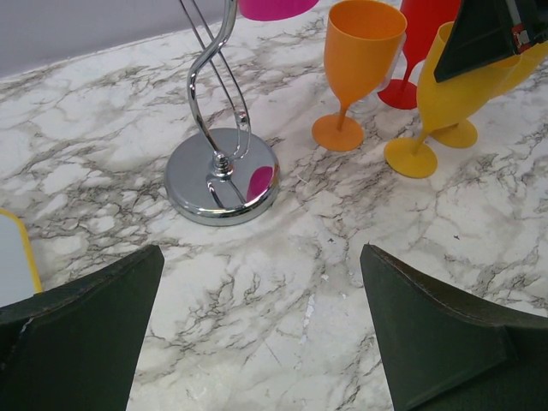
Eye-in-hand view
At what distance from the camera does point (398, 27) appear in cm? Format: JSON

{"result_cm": 36.1}

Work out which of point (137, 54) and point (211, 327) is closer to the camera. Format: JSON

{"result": "point (211, 327)"}

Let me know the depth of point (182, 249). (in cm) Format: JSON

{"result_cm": 38.0}

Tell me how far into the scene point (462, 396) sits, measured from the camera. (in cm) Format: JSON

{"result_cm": 7.3}

